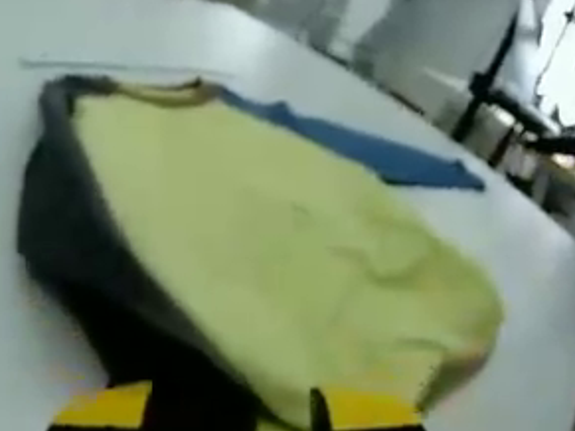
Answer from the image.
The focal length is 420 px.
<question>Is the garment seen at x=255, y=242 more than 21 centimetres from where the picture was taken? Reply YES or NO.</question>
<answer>YES</answer>
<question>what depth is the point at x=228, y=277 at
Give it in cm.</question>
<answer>21.9 centimetres</answer>
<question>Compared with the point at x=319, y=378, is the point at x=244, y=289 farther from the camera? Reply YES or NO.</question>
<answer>YES</answer>
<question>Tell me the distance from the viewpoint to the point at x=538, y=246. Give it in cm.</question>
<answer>53.7 centimetres</answer>
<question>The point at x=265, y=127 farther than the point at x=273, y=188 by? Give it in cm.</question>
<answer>10.4 centimetres</answer>
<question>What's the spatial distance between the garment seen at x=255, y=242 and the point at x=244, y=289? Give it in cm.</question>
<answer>5.0 centimetres</answer>
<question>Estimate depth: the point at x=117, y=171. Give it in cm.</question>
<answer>24.8 centimetres</answer>
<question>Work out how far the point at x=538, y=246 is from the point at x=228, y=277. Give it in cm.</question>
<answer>51.2 centimetres</answer>
